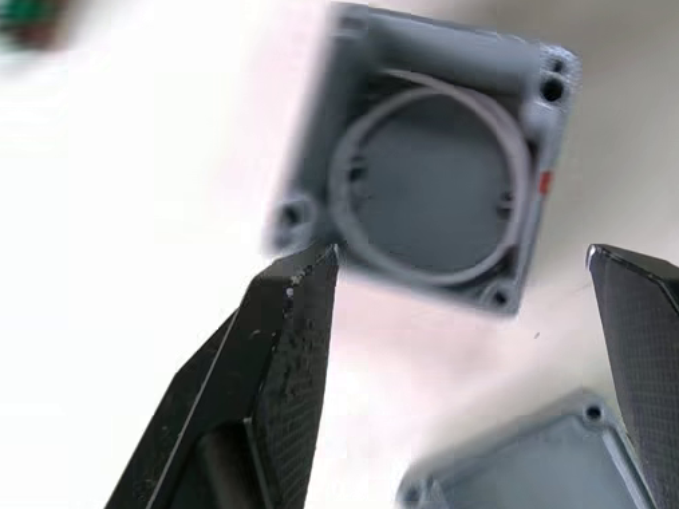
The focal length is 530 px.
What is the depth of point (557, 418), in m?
0.17
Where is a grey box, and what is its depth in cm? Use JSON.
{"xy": [427, 94], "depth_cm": 15.9}
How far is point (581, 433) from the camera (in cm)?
17.1
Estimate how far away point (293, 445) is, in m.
0.07
